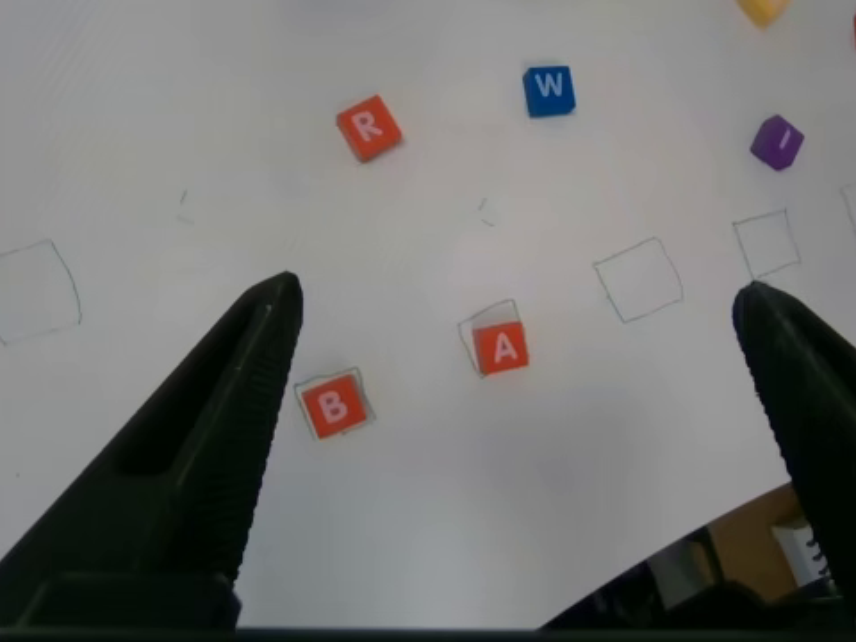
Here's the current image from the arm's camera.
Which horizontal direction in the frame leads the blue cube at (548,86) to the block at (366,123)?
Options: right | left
left
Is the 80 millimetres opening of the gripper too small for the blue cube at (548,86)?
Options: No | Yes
No
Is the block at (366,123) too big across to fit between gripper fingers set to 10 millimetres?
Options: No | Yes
Yes
